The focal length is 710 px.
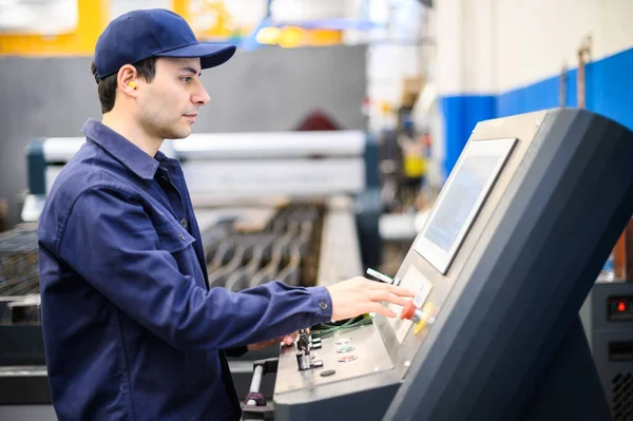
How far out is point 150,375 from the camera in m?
1.32

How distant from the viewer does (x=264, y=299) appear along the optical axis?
4.21 ft

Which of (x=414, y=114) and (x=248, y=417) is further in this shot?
(x=414, y=114)

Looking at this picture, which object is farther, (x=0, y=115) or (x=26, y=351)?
(x=0, y=115)

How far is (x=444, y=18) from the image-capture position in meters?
7.17

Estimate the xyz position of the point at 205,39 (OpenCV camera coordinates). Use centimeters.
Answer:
(-100, -153, 637)

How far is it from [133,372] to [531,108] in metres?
3.67

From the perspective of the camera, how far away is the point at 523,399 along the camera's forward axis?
1.25 meters

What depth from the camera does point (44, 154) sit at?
4.12 metres

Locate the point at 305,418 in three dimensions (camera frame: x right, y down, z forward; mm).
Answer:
(-19, 347, 1187)

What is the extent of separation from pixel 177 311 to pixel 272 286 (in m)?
0.18

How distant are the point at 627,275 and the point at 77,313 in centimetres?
143

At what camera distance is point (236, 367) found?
2250 mm

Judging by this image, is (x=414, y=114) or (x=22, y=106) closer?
(x=22, y=106)

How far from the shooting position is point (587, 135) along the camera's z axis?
114cm

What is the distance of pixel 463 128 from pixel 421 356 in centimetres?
607

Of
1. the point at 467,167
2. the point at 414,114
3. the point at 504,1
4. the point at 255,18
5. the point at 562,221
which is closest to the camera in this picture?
the point at 562,221

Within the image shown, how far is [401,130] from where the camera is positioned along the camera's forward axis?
1384 centimetres

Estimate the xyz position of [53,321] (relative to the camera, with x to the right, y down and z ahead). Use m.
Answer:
(-0.50, 0.21, 1.35)

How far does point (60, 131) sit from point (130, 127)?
15.7 ft

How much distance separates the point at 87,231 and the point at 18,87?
16.4 ft

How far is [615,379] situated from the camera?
1921 millimetres

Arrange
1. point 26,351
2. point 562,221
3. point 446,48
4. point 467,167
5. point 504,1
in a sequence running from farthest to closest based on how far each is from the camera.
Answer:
point 446,48
point 504,1
point 26,351
point 467,167
point 562,221
